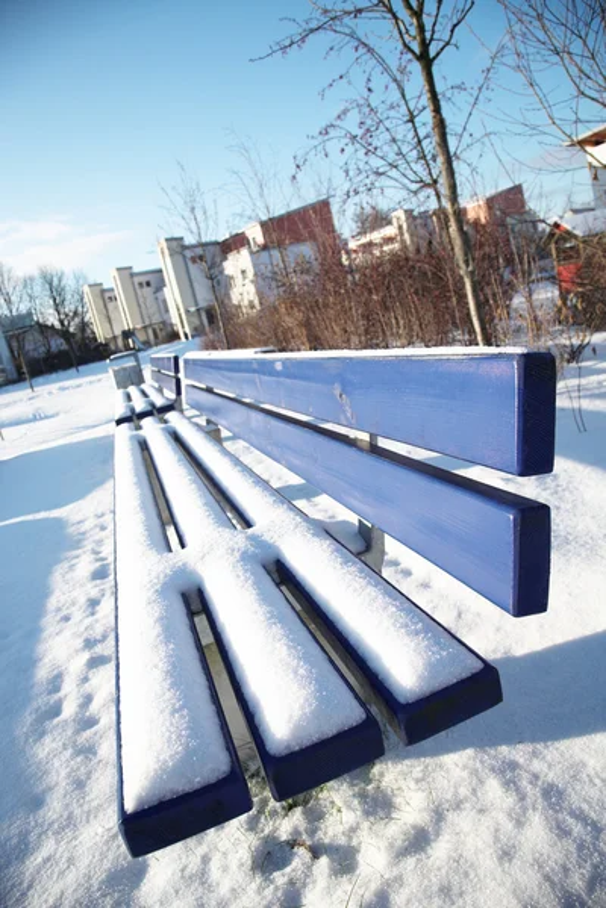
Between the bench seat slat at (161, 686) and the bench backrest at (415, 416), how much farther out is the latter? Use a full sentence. The depth offset of the bench backrest at (415, 416) relative to the bench seat slat at (161, 686) is 253 millimetres.
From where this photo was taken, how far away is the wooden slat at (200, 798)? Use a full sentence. The wooden slat at (200, 798) is at a depth of 943 millimetres.
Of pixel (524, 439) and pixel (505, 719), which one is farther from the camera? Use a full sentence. When pixel (505, 719) and pixel (524, 439) are compared by camera distance, the farther is pixel (505, 719).
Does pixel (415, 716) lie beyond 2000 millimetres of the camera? no
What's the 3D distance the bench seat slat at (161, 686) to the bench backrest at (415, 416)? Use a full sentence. The bench seat slat at (161, 686) and the bench backrest at (415, 416) are 745 millimetres apart.
